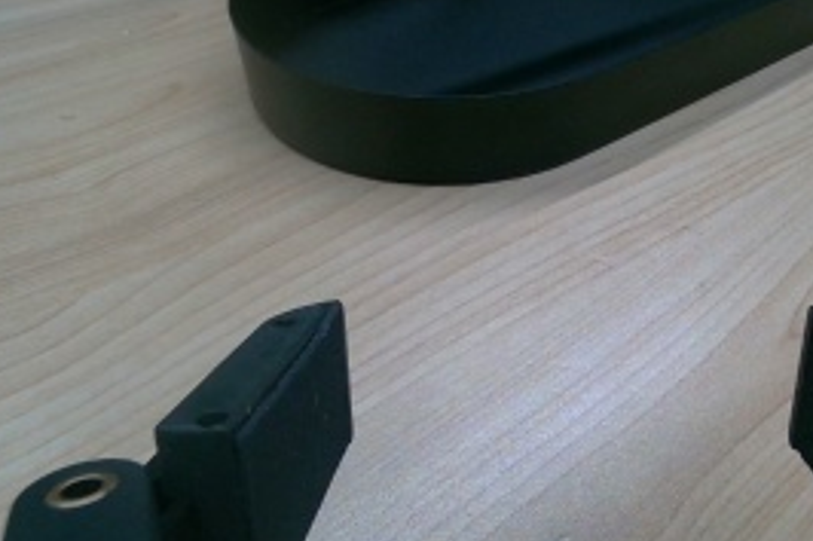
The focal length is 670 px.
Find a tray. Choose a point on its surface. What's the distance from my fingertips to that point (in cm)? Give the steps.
Where the fingertips would meet: at (564, 353), depth: about 11.4 cm
Tray: at (456, 59), depth: about 26.8 cm
Forward = object depth - fingertip depth = 26.8 - 11.4 = 15.4 cm
Right of the fingertips: about -3.0 cm
Down from the fingertips: about -10.8 cm
Total distance = sqrt(forward^2 + right^2 + down^2) = sqrt(15.4^2 + (-3.0)^2 + (-10.8)^2) = 19.0 cm
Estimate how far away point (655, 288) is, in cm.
18.4
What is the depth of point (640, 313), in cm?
17.8
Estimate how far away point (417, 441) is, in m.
0.150
